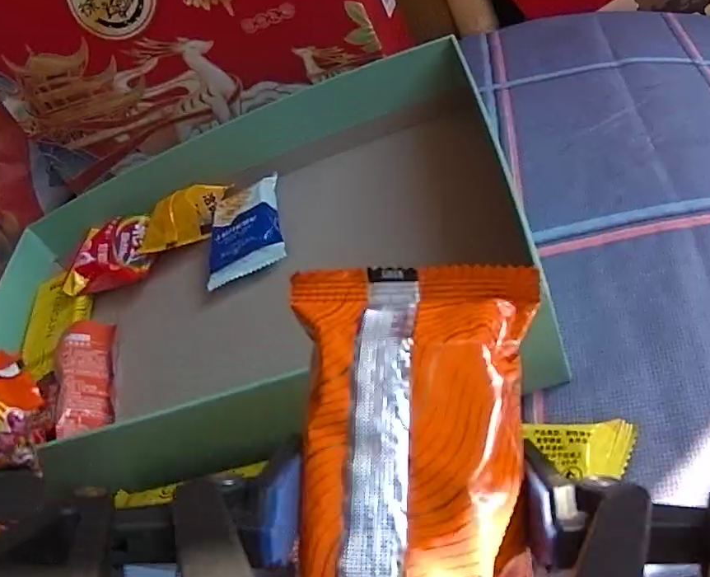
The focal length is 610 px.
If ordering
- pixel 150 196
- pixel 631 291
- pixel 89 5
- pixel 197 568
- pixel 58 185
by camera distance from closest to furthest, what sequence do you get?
pixel 197 568, pixel 631 291, pixel 89 5, pixel 150 196, pixel 58 185

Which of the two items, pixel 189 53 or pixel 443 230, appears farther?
pixel 189 53

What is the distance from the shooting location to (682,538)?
3.14 inches

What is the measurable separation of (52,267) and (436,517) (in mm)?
486

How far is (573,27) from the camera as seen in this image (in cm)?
44.2

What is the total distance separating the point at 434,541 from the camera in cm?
9.8

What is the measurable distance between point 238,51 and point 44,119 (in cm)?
19.6

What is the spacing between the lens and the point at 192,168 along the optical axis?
44.3 centimetres

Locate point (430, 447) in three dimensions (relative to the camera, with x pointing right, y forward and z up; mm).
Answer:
(13, 104, -28)

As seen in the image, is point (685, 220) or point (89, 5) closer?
point (685, 220)

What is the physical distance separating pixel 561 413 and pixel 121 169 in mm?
423

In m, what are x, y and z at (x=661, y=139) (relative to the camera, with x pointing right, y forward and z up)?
(0.179, 0.323, 0.090)

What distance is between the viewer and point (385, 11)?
16.67 inches

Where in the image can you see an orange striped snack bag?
(428,403)

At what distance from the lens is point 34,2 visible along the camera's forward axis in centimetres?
37.9

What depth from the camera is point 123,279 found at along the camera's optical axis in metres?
0.42

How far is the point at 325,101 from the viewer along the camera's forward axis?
16.11 inches
